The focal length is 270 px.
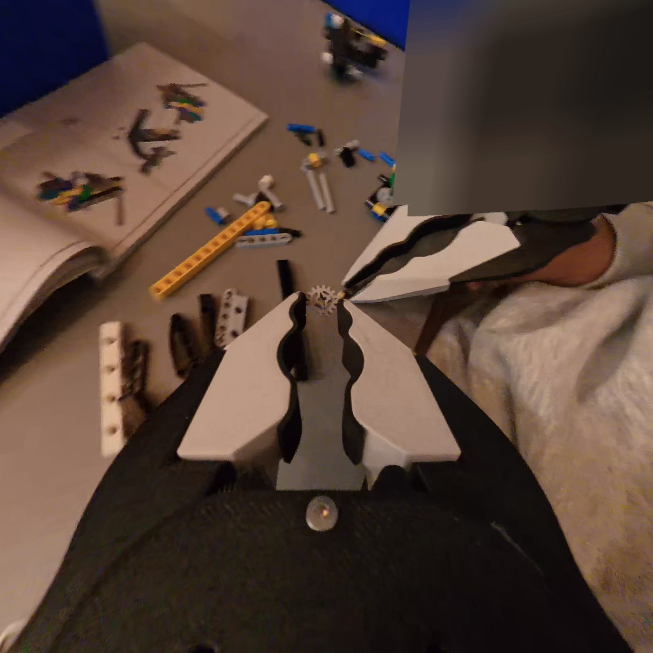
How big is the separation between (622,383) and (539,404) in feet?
0.16

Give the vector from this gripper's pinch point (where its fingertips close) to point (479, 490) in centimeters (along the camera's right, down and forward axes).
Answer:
(3.2, 4.9, -9.5)

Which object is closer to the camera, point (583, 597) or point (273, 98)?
point (583, 597)

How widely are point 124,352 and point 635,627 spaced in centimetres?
25.0

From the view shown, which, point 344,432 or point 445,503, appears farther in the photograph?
point 344,432

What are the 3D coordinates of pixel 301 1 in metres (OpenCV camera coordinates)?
(-0.030, -0.386, 0.325)

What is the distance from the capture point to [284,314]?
115 mm

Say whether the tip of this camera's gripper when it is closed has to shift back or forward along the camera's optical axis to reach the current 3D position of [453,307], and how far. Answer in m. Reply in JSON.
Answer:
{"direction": "forward", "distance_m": 0.077}

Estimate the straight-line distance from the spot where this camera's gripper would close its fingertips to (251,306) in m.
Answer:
0.06

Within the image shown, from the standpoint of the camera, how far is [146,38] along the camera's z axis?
24.7 centimetres

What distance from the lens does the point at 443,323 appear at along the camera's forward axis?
0.732ft

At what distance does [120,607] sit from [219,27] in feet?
1.39

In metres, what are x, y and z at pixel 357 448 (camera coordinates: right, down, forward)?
(0.009, 0.034, 0.076)

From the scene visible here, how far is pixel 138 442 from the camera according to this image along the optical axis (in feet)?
0.22

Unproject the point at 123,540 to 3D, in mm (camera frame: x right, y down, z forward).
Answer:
(-37, 39, 50)

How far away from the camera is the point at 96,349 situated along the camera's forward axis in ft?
0.51

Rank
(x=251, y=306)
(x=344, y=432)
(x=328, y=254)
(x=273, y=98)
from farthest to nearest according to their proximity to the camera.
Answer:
1. (x=273, y=98)
2. (x=328, y=254)
3. (x=251, y=306)
4. (x=344, y=432)

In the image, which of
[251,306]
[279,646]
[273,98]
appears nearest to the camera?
[279,646]

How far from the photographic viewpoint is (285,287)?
0.619 feet

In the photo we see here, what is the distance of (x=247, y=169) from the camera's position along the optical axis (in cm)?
22.5

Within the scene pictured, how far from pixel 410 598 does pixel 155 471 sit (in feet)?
0.18

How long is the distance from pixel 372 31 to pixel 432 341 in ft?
1.31

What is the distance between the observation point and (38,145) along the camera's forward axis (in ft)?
0.61

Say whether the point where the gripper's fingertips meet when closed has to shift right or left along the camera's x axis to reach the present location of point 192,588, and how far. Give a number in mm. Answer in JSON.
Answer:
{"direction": "left", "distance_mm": 20}

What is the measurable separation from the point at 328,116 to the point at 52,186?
0.23 m

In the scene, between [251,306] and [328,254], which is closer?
[251,306]

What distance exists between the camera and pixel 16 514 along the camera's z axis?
126mm
